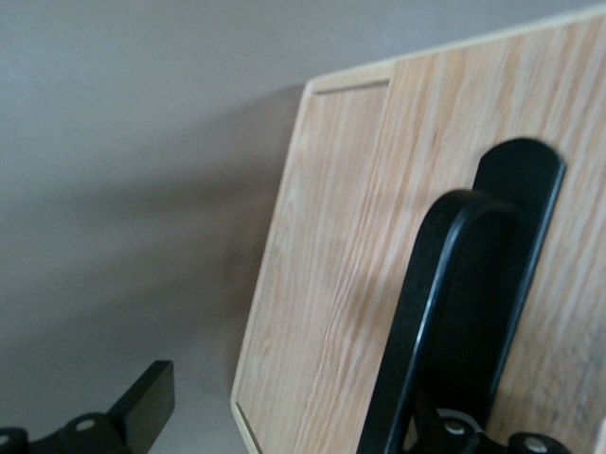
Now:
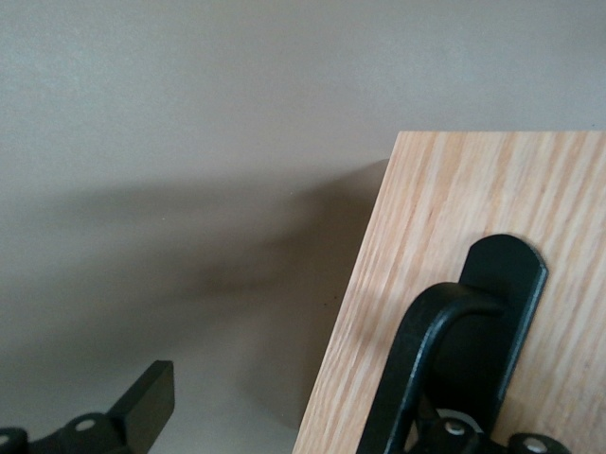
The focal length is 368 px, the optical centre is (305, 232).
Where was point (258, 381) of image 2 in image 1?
[173, 350]
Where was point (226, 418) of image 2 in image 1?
hidden
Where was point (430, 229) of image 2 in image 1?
moved
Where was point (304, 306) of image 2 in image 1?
[217, 262]
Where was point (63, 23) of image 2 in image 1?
out of view
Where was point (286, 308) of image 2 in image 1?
[194, 265]
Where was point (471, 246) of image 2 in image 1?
moved
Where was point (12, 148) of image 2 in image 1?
out of view
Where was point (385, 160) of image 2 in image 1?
[297, 85]
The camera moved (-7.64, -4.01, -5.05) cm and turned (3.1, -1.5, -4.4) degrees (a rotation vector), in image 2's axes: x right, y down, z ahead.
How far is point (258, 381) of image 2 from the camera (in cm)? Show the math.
Same point in image 1: (173, 350)
Lens distortion: small
Without the rotation = (173, 350) rotated by (-3.1, 1.5, 4.4) degrees = (172, 361)
Shift in x = 172 - 258 = -86 px
Pixels from centre = 172 - 305 = -133 px
Depth = (focal length * move right - pixels from centre * move ahead) / shift = (368 * (-7.64) - (-133) * (-5.05)) / (-86) = (-2811.52 - 671.65) / (-86) = -3483.17 / (-86) = 40.5 cm
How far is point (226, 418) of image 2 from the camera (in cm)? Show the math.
Same point in image 1: hidden, so can't triangulate
Depth by eye ~ 39.3 cm
